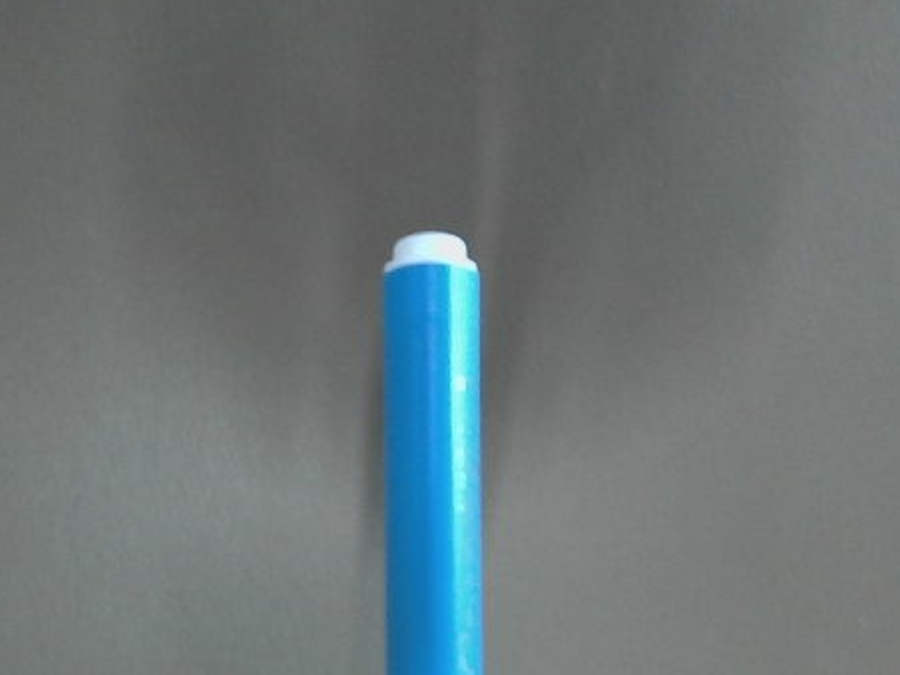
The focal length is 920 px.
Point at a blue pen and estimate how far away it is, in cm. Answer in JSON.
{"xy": [429, 275], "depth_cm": 12.9}
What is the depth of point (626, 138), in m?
0.206
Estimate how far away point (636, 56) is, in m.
0.200
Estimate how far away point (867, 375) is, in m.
0.233
